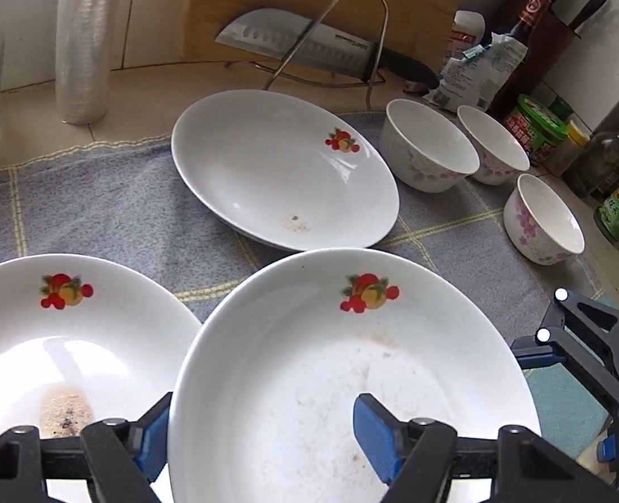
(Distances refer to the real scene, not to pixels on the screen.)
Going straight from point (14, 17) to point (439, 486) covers 41.3 cm.
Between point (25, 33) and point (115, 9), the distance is 10.5 cm.
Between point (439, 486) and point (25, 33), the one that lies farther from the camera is point (25, 33).
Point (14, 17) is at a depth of 25.1 cm.
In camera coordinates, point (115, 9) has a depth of 25.3 cm.
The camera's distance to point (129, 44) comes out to 35.3 cm.
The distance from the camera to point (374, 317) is 19.4 cm.
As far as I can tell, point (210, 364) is 13.8 cm from the camera.
